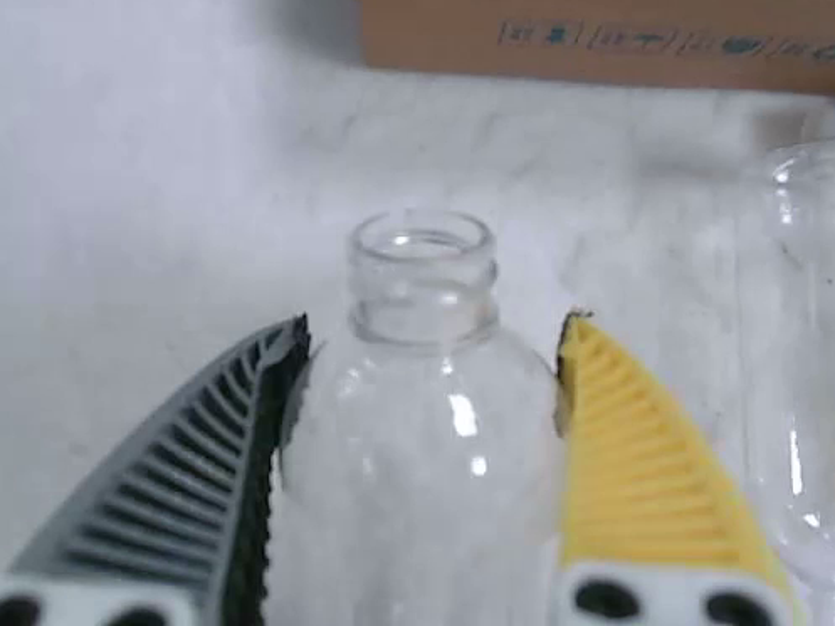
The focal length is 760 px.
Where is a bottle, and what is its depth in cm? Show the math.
Position in the image: (425, 457)
Edge pixels: (301, 411), (558, 436)
Size in the image = √((558 − 301)² + (436 − 411)²) = 258 px
Real size ≈ 3.8 cm
Distance from the camera = focal length × real size ÷ size in the image = 760 × 3.8 ÷ 258 = 11.2 cm
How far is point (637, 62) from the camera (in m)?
0.211
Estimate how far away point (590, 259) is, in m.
0.213
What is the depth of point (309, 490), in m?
0.110
